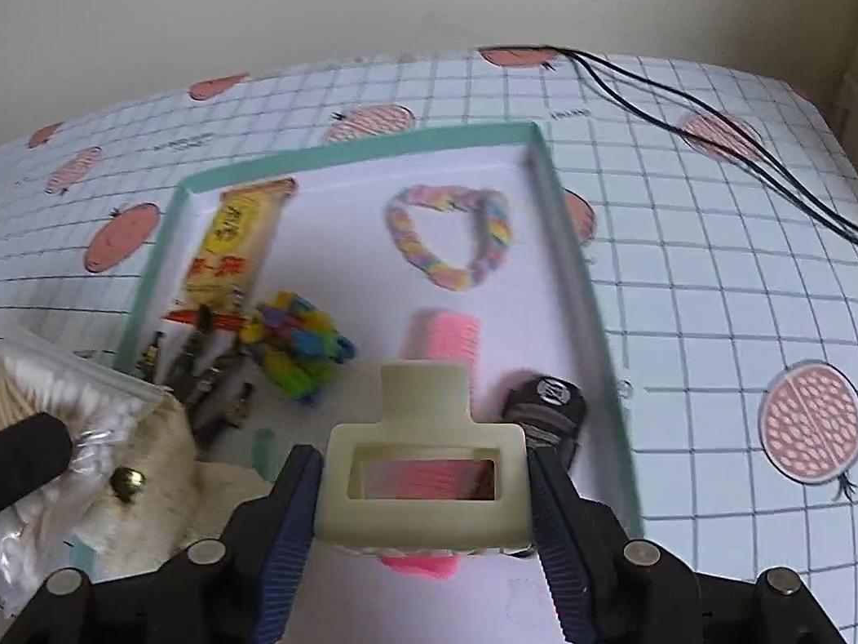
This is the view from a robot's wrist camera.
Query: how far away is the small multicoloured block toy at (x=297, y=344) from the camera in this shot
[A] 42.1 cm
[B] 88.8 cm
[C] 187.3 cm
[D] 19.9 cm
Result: [D]
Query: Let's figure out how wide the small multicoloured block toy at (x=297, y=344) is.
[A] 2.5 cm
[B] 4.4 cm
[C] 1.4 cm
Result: [B]
